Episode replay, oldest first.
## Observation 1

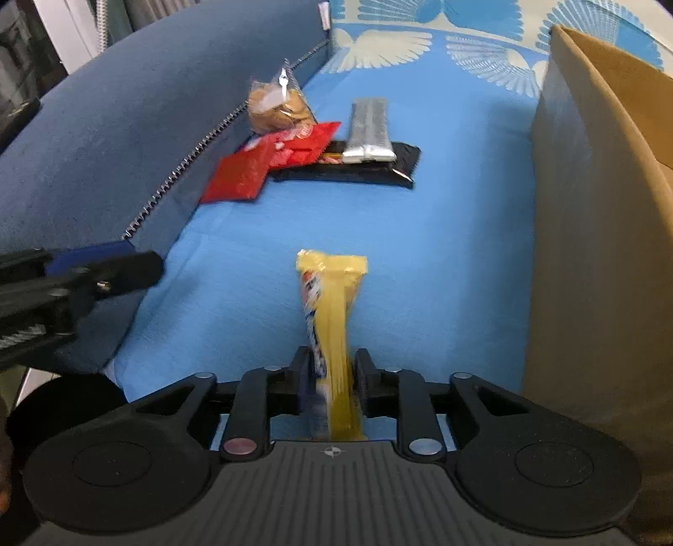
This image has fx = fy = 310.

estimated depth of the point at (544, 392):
12 centimetres
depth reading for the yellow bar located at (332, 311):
13 centimetres
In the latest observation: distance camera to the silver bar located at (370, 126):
25 centimetres
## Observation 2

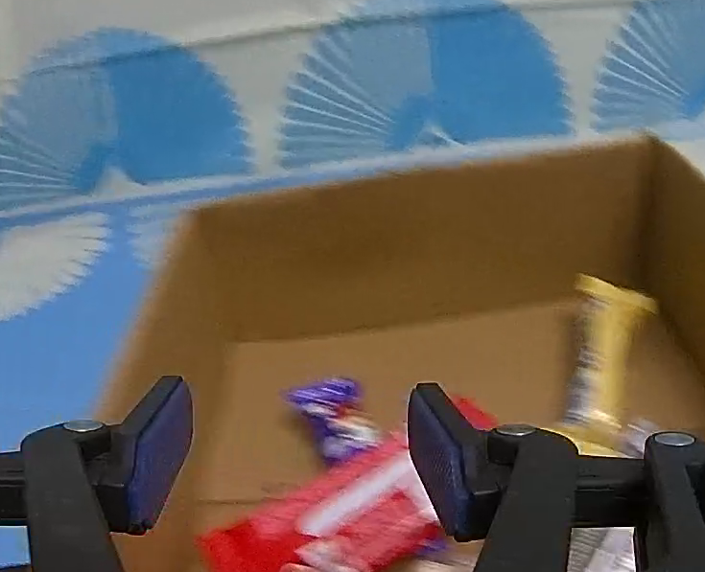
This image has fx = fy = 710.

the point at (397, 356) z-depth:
42 centimetres
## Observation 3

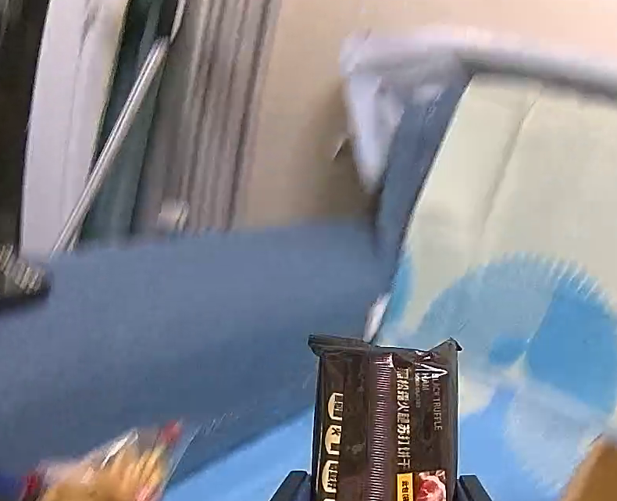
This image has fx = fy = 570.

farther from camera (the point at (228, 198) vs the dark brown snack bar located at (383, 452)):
the point at (228, 198)
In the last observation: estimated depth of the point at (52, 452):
36 centimetres
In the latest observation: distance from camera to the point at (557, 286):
67 centimetres
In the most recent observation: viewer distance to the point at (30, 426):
34 centimetres
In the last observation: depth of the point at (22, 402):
34 centimetres
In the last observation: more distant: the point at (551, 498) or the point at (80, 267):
the point at (551, 498)
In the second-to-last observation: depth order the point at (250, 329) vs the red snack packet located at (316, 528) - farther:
the point at (250, 329)
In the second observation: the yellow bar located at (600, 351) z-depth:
34 centimetres
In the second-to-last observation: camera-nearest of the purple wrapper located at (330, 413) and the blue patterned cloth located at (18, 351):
the purple wrapper
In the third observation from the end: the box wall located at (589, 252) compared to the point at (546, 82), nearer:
the box wall located at (589, 252)
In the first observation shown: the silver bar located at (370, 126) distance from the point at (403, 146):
3 centimetres
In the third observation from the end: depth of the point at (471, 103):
30 centimetres
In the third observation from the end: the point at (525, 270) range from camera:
18 centimetres
